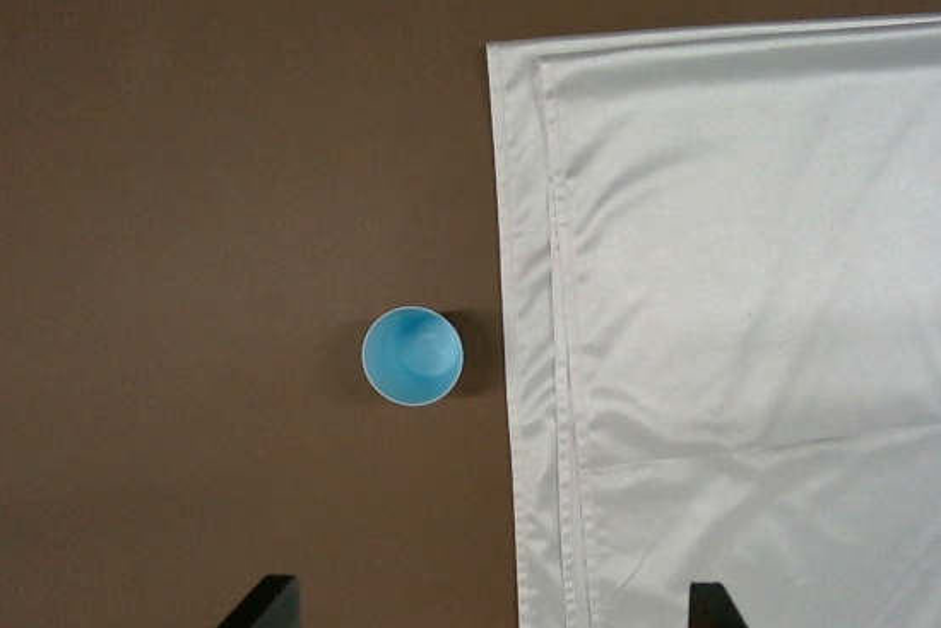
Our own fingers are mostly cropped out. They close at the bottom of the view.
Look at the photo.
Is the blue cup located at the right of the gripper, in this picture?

no

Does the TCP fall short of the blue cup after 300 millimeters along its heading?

yes

